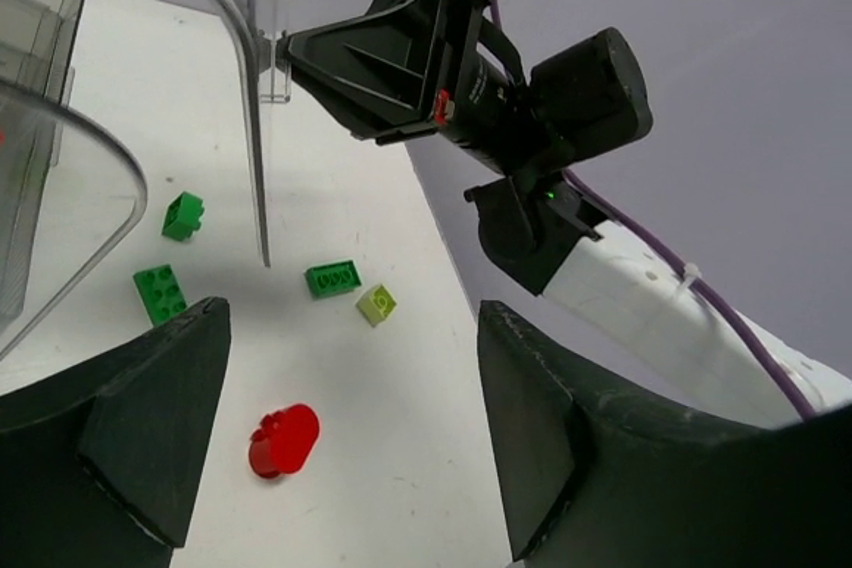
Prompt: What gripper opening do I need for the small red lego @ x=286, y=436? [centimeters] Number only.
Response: 4.9

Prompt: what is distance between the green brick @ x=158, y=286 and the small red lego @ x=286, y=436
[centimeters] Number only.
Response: 16.5

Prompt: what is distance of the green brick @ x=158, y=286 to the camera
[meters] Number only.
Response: 0.484

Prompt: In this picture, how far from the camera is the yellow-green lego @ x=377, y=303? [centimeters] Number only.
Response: 64.0

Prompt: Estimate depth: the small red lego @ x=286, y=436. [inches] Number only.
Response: 19.0

